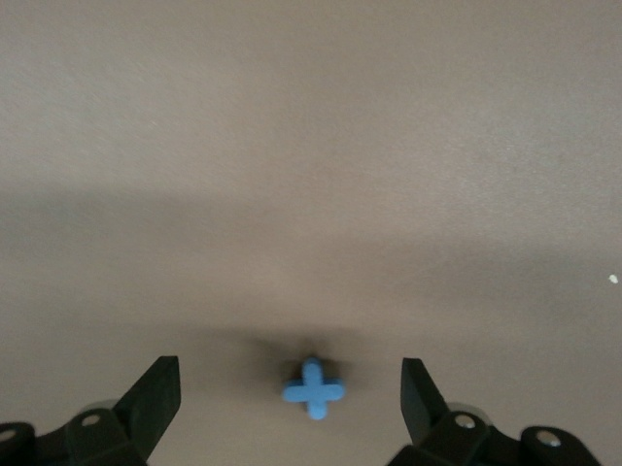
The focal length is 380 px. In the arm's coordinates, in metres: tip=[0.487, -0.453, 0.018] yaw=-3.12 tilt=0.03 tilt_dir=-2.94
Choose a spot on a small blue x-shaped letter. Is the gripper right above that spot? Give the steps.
Small blue x-shaped letter: pixel (313, 389)
Where the gripper would land: (292, 355)
Gap right in the image ≈ 0.011 m
Gap up in the image ≈ -0.014 m
Image right, in the arm's axes = (cos(yaw), sin(yaw)) = (cos(-3.12), sin(-3.12)) = (-1.000, -0.022)
Image up, in the arm's axes = (-sin(yaw), cos(yaw)) = (0.022, -1.000)
Move = gap right × image right + gap up × image up = 0.011 × (-1.000, -0.022) + (-0.014) × (0.022, -1.000) = (-0.011, 0.014) m
Target = tip + move = (0.487, -0.453) + (-0.011, 0.014) = (0.476, -0.439) m
Distance to move = √((-0.011)² + 0.014²) = 0.018 m
Lined up (within 0.02 m)? 0.018 < 0.02, so yes
